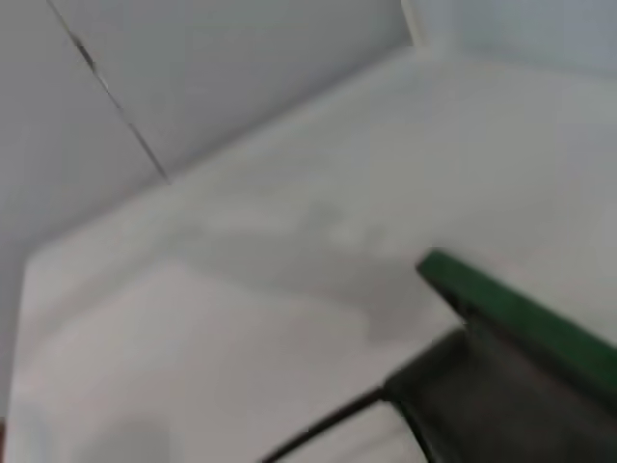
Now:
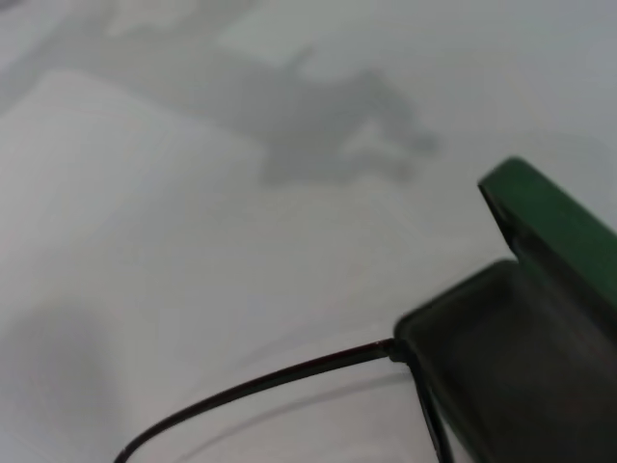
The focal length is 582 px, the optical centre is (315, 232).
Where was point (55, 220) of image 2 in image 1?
[127, 354]
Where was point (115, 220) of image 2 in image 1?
[173, 346]
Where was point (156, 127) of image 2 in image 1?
[202, 274]
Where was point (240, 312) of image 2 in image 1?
[273, 398]
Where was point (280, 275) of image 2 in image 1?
[302, 365]
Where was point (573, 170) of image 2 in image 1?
[516, 253]
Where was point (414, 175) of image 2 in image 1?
[399, 276]
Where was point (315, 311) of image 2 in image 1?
[331, 387]
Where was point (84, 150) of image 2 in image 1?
[147, 300]
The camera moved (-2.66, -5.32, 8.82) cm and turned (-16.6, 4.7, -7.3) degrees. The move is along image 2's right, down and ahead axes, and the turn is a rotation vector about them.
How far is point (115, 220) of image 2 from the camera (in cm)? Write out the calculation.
Match in image 1: (173, 346)
Lens distortion: small
Corrected for the turn = (173, 346) rotated by (16.6, -4.7, 7.3) degrees = (120, 154)
Parallax in y = 154 - 220 = -66 px
Pixels from centre = 154 - 232 = -78 px
Depth = (focal length * move down - pixels from centre * move ahead) / parallax = (582 * (-5.32) - (-78) * 8.82) / (-66) = (-3096.24 - (-687.96)) / (-66) = -2408.28 / (-66) = 36.5 cm
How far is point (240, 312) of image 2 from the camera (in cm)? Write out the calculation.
Match in image 1: (273, 398)
Lens distortion: small
Corrected for the turn = (273, 398) rotated by (16.6, -4.7, 7.3) degrees = (217, 217)
Parallax in y = 217 - 312 = -95 px
Pixels from centre = 217 - 232 = -15 px
Depth = (focal length * move down - pixels from centre * move ahead) / parallax = (582 * (-5.32) - (-15) * 8.82) / (-95) = (-3096.24 - (-132.3)) / (-95) = -2963.94 / (-95) = 31.2 cm
